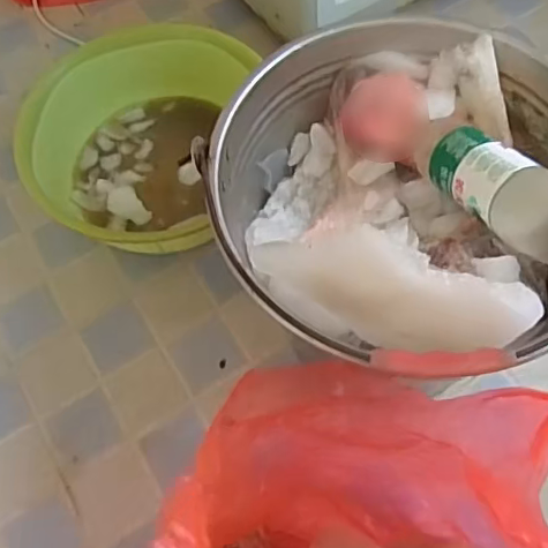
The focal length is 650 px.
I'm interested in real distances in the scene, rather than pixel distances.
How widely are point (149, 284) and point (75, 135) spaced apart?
221mm

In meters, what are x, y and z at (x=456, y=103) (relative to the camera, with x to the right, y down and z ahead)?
(0.168, -0.157, 0.586)

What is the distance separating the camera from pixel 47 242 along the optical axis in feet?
2.62

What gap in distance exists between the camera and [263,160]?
60.6 centimetres

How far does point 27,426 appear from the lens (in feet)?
2.31

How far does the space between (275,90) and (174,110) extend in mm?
321

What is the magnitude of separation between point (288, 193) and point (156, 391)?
263mm

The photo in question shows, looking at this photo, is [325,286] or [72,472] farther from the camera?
[72,472]

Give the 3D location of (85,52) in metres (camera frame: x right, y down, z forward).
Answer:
(-0.238, -0.280, 0.809)

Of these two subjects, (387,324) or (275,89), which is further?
(275,89)

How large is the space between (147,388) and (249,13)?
551 mm

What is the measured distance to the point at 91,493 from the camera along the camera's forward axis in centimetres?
68.5

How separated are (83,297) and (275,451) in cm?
30.8

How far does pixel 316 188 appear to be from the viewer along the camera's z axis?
24.90 inches

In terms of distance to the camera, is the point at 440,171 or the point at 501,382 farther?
the point at 501,382

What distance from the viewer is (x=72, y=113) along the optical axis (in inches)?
31.93

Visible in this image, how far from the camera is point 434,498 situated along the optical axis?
2.147 feet

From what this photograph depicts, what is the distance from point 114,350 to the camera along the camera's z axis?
739 mm

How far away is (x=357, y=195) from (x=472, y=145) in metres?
0.12

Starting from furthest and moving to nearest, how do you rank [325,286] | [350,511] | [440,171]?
[350,511], [440,171], [325,286]

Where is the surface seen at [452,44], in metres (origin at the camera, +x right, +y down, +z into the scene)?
(0.160, -0.205, 0.565)

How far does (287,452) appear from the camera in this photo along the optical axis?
61.4 centimetres

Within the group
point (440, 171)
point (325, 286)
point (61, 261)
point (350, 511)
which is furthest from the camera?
point (61, 261)
